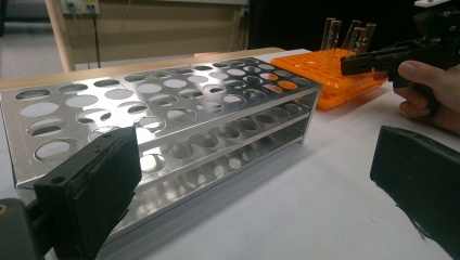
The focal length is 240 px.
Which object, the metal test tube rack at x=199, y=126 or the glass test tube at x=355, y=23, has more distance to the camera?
the glass test tube

